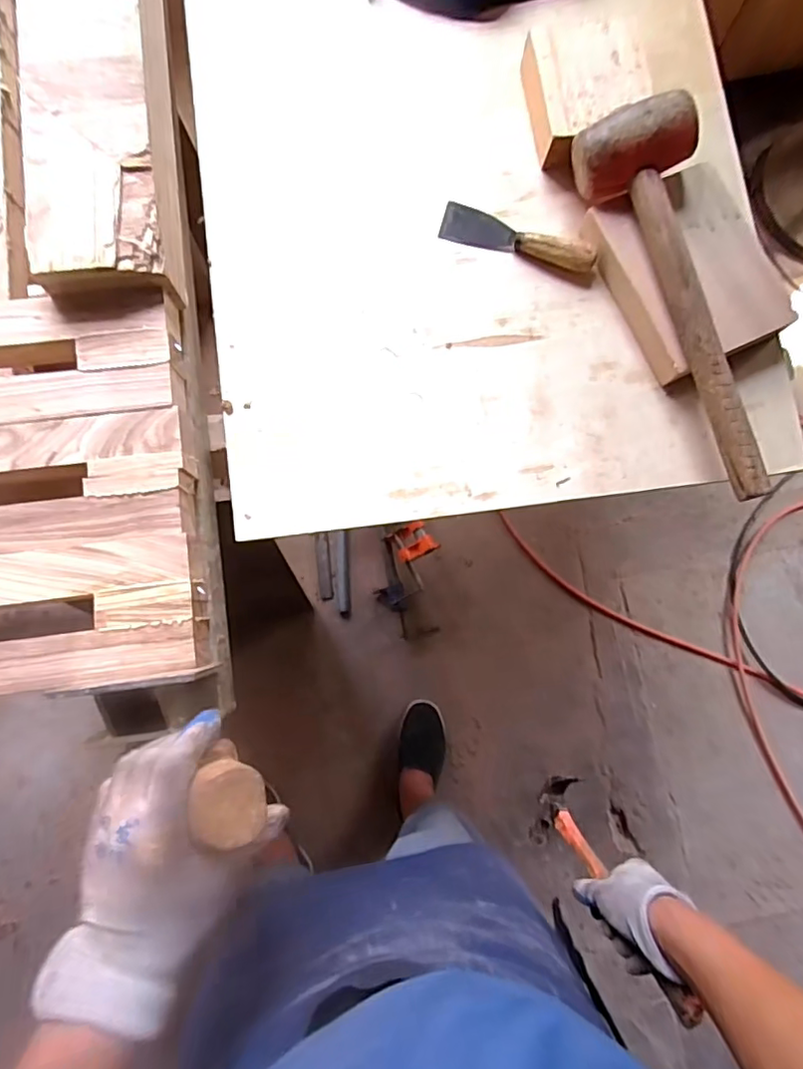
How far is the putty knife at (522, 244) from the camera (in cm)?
61.7
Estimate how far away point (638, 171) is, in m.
0.526
